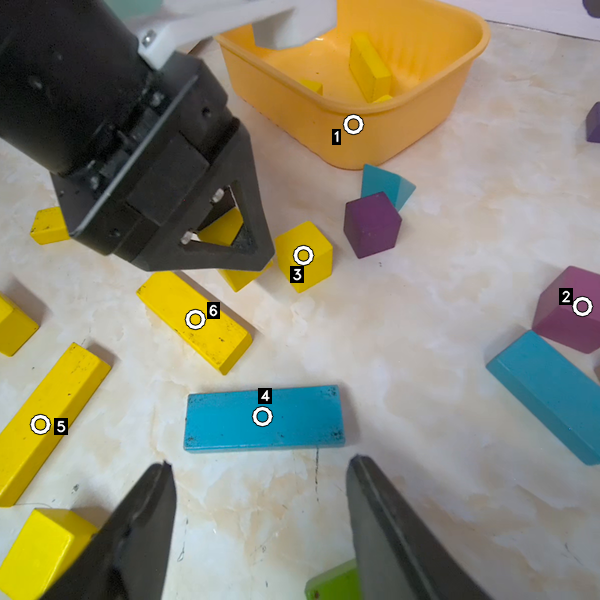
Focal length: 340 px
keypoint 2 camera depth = 181 millimeters
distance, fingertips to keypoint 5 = 181 millimeters
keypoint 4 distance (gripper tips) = 98 millimeters
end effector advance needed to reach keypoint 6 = 135 millimeters
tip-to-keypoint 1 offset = right 68 millimeters; up 78 millimeters; forward 217 millimeters
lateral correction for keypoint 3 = right
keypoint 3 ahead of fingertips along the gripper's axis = 149 millimeters
